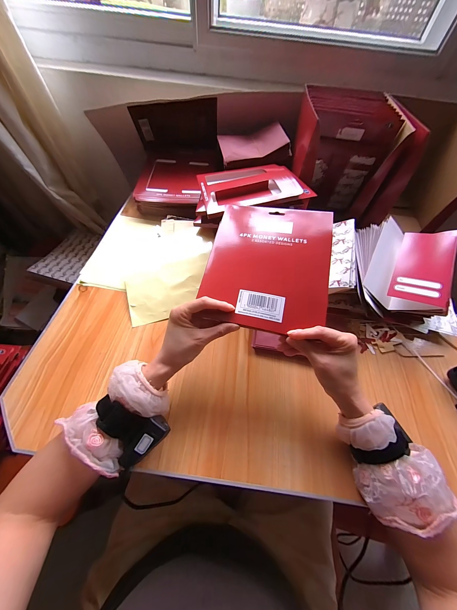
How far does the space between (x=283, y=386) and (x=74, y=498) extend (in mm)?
328

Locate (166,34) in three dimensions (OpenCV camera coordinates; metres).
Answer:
(-0.163, -0.706, 0.592)

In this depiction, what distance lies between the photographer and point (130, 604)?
0.268 m

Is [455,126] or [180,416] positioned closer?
[180,416]

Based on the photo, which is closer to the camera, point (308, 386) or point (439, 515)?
point (439, 515)

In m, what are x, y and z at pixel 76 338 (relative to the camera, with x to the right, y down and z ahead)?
(-0.287, 0.062, 0.427)

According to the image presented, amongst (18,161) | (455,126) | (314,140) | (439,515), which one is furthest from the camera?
(18,161)

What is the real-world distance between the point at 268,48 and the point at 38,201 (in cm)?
104.0

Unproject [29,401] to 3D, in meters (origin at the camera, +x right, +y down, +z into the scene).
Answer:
(-0.320, 0.154, 0.364)

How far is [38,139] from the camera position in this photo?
2.203ft

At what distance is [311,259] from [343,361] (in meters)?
0.159

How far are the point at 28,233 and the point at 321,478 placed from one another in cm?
137.6

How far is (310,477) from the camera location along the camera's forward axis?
331 mm

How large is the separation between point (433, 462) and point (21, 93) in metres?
1.139

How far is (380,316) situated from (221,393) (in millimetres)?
352

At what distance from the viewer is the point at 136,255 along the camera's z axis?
51.9 cm

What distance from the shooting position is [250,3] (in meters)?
0.802

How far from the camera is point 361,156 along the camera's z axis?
0.543 metres

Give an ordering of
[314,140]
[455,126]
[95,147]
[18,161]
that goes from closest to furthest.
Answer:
[314,140]
[455,126]
[18,161]
[95,147]

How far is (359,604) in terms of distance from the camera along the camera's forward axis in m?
0.737

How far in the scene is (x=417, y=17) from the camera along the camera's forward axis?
0.853 m

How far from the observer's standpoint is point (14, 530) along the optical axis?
241 mm

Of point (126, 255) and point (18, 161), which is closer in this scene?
point (126, 255)
